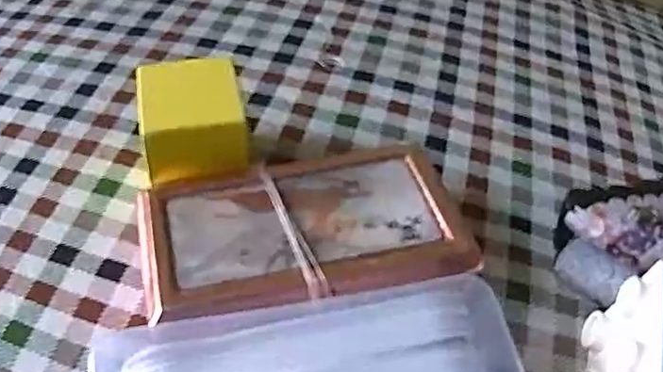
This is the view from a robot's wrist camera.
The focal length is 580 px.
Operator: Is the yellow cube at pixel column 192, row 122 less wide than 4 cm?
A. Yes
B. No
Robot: A
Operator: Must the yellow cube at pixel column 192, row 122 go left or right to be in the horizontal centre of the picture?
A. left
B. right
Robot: B
